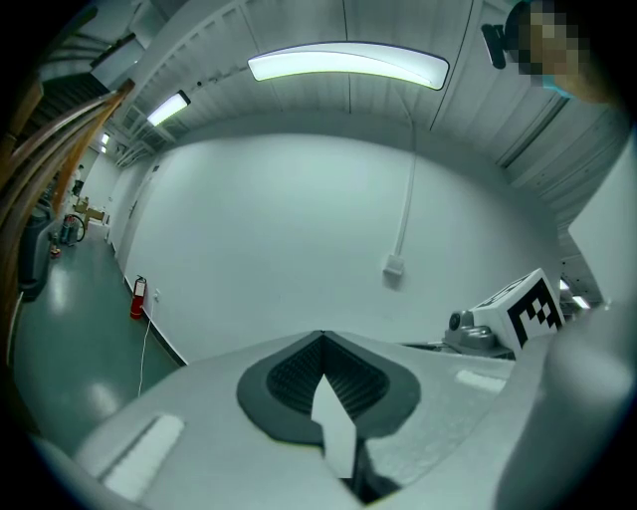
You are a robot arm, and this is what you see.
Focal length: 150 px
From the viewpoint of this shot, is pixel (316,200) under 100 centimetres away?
Yes.

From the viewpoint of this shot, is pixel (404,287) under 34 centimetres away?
No.

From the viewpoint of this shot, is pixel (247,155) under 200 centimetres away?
Yes.

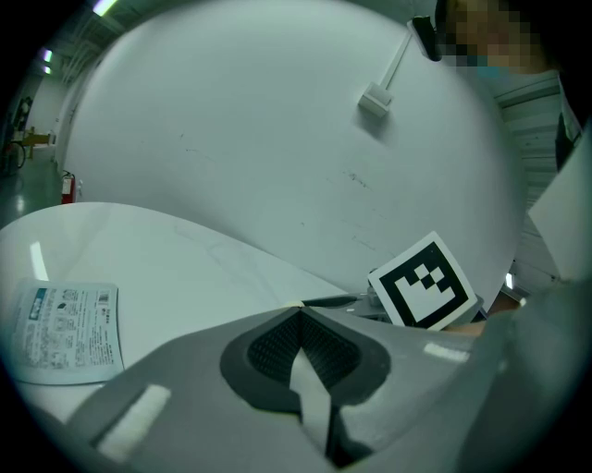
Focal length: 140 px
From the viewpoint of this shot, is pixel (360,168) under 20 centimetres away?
No.

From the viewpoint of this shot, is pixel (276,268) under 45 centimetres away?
Yes.

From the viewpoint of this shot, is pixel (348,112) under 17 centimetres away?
No.

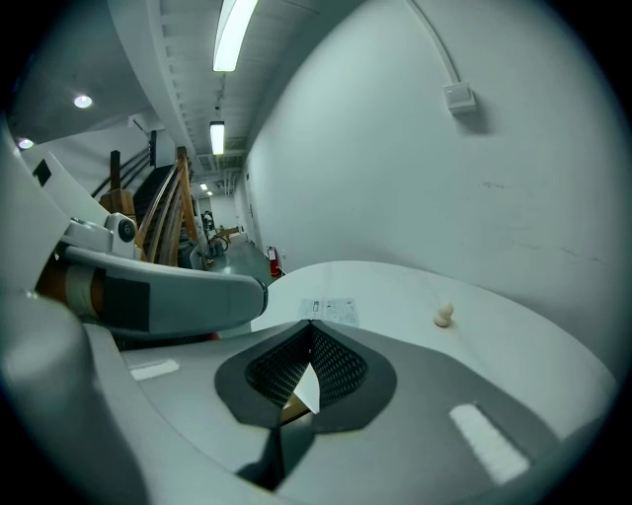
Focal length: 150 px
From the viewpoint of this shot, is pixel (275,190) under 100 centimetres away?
No.

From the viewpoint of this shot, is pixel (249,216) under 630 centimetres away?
Yes.

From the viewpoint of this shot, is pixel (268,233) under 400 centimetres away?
Yes.

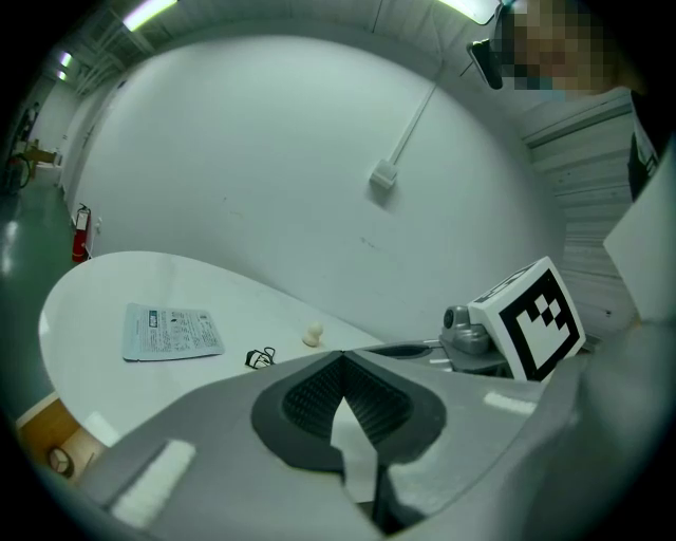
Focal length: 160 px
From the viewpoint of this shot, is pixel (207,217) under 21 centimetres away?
No.

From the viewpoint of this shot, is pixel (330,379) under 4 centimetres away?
No.

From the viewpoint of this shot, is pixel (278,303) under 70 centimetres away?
Yes.

